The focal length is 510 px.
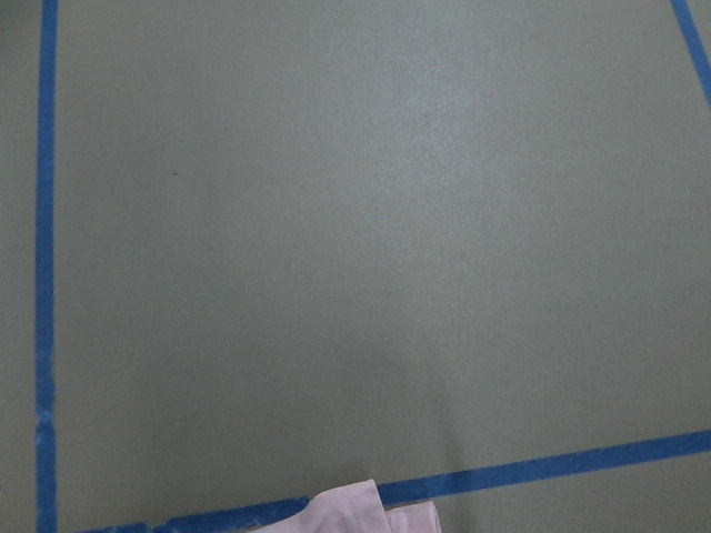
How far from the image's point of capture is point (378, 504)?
248 millimetres

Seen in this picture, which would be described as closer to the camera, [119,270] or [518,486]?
[518,486]

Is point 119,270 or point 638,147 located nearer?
point 119,270

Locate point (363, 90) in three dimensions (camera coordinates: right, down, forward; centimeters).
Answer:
(0.4, -10.6, 31.3)

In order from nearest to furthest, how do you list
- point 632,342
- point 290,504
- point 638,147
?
point 290,504, point 632,342, point 638,147

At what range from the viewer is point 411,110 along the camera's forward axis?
0.310 m

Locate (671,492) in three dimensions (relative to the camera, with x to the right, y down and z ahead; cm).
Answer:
(15.4, 11.2, 25.0)

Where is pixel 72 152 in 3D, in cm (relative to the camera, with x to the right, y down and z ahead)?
(-16.7, -6.6, 30.2)

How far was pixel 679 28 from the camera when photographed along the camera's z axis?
1.068 ft

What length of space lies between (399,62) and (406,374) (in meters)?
0.190

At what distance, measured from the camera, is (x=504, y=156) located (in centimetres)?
30.1

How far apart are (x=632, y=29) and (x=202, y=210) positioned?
0.953 ft

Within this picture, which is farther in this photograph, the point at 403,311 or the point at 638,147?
the point at 638,147

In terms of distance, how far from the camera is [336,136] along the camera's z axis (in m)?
0.305

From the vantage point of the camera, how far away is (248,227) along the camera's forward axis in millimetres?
289

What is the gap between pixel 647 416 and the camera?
10.24 inches

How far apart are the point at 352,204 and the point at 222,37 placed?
0.461ft

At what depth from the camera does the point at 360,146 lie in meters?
0.303

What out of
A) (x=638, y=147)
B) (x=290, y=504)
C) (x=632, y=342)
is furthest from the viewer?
(x=638, y=147)

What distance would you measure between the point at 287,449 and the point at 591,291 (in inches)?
7.12

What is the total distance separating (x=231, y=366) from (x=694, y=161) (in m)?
0.288

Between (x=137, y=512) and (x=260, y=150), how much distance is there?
0.201m

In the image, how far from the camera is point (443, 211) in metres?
0.292
